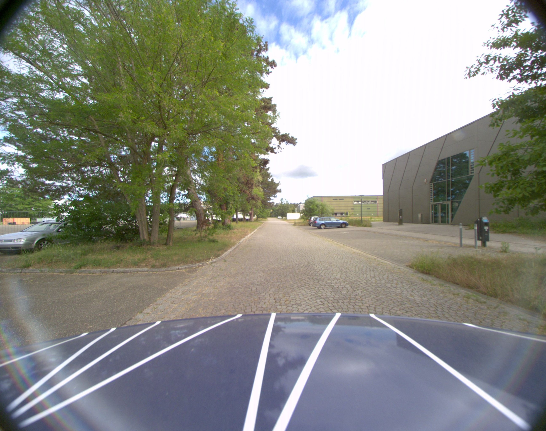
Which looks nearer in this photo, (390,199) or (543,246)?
(543,246)

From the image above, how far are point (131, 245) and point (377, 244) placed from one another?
41.1 ft

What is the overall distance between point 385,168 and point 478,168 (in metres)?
32.5

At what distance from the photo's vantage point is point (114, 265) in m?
6.07

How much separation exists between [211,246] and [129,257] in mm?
3173

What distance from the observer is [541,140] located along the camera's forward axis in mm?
3980

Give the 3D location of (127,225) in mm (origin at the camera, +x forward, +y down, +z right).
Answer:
(9507, 386, -7291)

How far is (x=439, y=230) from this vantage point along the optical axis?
16303mm

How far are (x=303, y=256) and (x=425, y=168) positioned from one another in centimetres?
2486

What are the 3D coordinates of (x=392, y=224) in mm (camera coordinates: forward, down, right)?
(25474, 950, 15708)

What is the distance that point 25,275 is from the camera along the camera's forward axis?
18.4 ft

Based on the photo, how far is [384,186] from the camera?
3245cm

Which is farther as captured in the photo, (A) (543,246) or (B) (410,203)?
(B) (410,203)

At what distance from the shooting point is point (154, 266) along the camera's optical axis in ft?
20.1

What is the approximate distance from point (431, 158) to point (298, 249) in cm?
2367

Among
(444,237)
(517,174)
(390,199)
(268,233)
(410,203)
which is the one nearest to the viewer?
(517,174)

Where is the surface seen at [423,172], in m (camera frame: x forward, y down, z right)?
(24.26, -5.74, 18.87)

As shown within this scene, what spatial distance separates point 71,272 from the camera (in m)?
5.62

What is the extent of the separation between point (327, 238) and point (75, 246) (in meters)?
14.5

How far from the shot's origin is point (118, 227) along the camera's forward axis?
356 inches

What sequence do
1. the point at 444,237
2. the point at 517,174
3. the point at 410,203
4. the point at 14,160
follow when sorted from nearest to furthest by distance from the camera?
the point at 517,174
the point at 14,160
the point at 444,237
the point at 410,203

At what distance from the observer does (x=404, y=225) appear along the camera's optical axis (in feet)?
76.8

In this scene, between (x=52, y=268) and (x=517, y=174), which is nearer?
(x=517, y=174)
